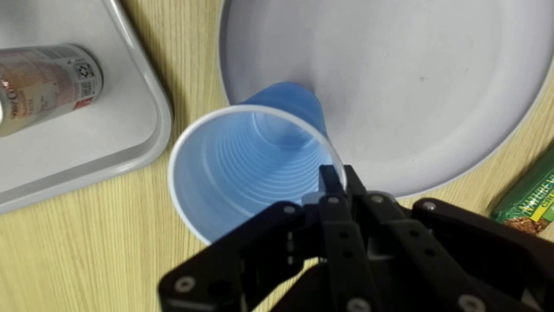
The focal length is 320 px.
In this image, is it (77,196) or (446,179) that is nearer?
(446,179)

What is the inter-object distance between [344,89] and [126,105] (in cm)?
20.5

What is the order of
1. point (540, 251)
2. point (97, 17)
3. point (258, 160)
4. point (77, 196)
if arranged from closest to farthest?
point (540, 251) → point (258, 160) → point (97, 17) → point (77, 196)

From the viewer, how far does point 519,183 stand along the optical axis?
298mm

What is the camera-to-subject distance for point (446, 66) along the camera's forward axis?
0.264m

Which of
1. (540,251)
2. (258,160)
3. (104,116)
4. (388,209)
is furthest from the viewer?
(104,116)

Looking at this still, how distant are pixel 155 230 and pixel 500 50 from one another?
37.8 centimetres

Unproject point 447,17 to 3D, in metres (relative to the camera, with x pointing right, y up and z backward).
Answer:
(0.133, 0.106, -0.250)

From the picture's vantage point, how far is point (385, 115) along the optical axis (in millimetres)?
284

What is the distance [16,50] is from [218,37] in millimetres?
144

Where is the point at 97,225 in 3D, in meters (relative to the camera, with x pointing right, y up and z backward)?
(-0.210, -0.085, -0.364)

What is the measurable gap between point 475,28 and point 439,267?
0.796ft

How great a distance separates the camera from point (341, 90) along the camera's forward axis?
279mm

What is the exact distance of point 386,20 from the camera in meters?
0.254

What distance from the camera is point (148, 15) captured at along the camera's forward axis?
27.1cm

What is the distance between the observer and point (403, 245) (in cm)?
9.0

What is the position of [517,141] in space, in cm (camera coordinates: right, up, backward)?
(21.7, 1.0, -28.8)

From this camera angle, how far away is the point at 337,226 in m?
0.098

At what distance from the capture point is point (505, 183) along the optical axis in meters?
0.304

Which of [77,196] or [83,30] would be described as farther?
[77,196]

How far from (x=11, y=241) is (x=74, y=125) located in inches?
7.68

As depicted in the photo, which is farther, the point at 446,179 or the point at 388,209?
the point at 446,179

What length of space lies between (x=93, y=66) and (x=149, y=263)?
0.760 ft
